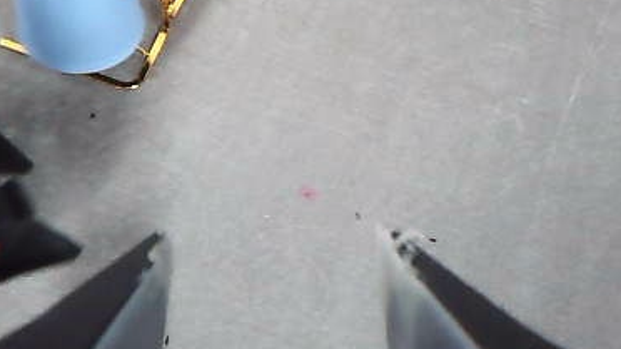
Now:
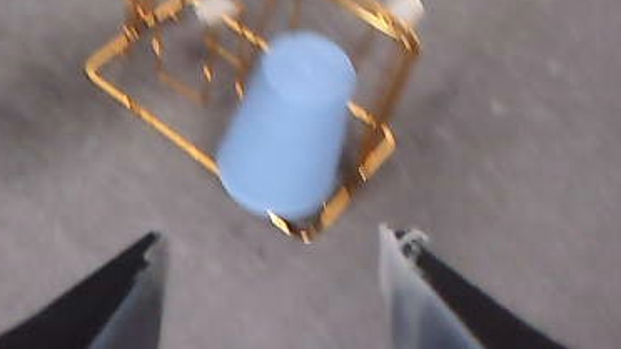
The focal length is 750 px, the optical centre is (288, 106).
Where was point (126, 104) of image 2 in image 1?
out of view
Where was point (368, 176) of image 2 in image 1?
[177, 12]
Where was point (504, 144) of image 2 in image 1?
out of view
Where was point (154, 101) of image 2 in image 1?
out of view
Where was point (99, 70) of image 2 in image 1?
out of view
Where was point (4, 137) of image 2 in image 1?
out of view
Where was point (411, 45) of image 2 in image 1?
out of view
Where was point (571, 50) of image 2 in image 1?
out of view
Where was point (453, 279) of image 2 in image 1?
on the gripper
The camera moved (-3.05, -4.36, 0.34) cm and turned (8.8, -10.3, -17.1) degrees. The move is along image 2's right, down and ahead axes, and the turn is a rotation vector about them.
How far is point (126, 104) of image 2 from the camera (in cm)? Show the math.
In image 1: out of view, so can't triangulate
Depth ≈ 58.1 cm
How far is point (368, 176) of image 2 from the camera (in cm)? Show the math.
In image 1: (177, 12)
Lens distortion: small
Without the rotation = (177, 12) rotated by (-8.8, 10.3, 17.1) degrees = (326, 119)
Parallax in y = 119 - 176 = -57 px
Pixels from centre = 119 - 106 = 13 px
Depth = (focal length * move down - pixels from centre * move ahead) / parallax = (750 * (-4.36) - 13 * 0.34) / (-57) = (-3270 - 4.42) / (-57) = -3274.42 / (-57) = 57.4 cm
